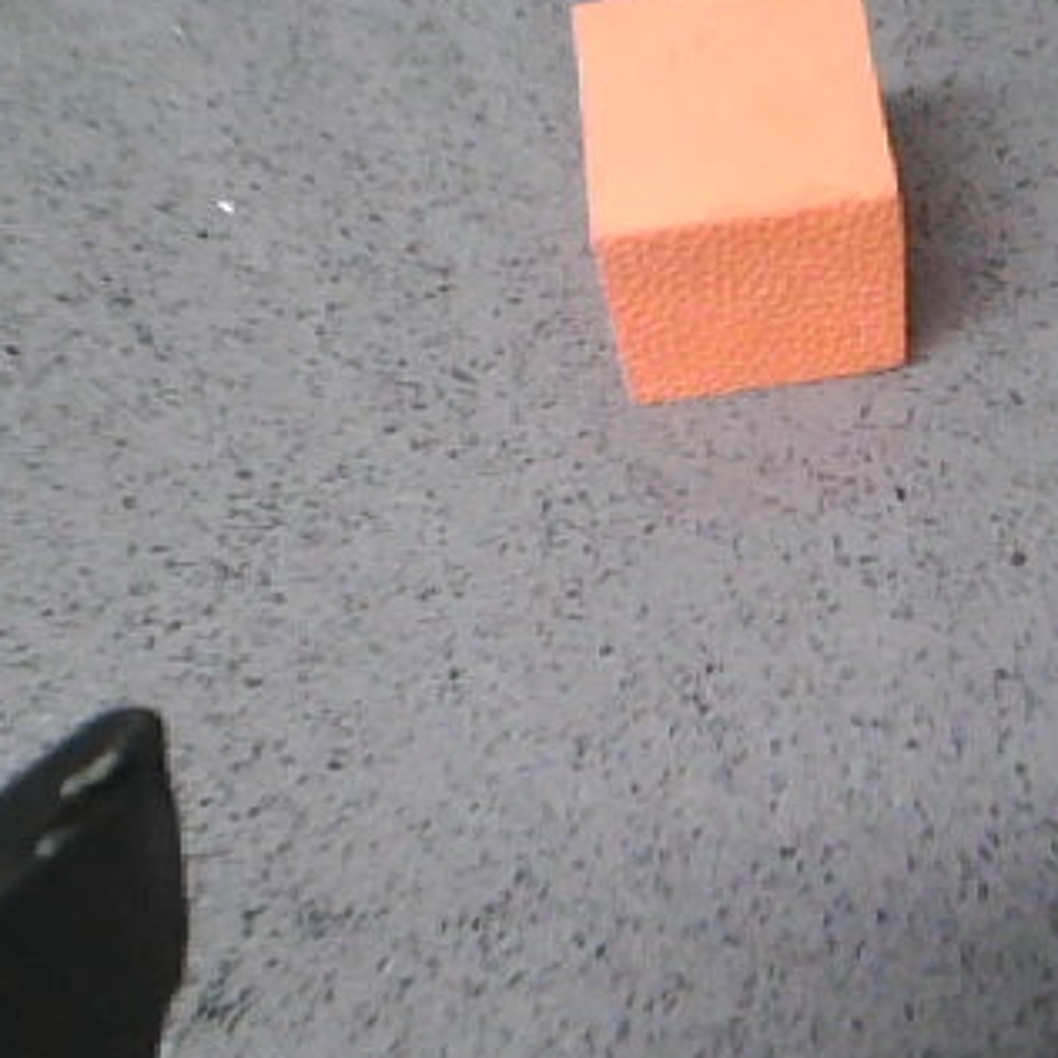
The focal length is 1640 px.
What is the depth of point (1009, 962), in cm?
28.5
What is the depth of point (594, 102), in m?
0.32
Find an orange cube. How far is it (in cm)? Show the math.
Pixel: (734, 122)
Edges: (590, 206), (891, 163)
Apparent span = √((891 - 590)² + (206 - 163)²) = 304 px
Real span ≈ 5.7 cm
Distance from the camera = focal length · real span / apparent span = 1640 · 5.7 / 304 = 30.8 cm
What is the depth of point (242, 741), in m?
0.32
